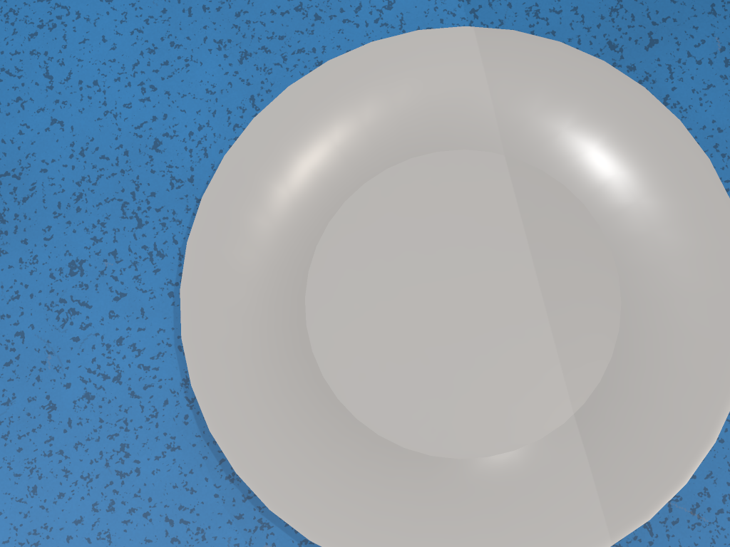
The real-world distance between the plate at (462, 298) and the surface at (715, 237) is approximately 8.0cm.
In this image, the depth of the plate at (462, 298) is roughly 45.5cm.
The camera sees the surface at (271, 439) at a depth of 44.2cm.
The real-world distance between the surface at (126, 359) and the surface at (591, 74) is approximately 17.4cm.
